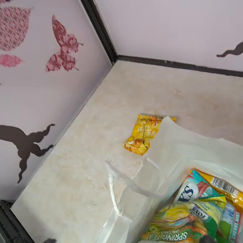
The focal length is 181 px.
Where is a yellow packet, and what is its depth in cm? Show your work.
Position in the image: (143, 134)
Endpoints: (133, 152), (152, 115)
Size in pixels = sqrt((152 - 133)^2 + (152 - 115)^2) = 42 px
Actual size ≈ 12.9 cm
Depth = focal length * actual size / size in pixels = 181 * 12.9 / 42 = 55.6 cm
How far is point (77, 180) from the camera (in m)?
0.585
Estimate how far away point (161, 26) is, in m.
0.611
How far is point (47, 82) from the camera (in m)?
0.675
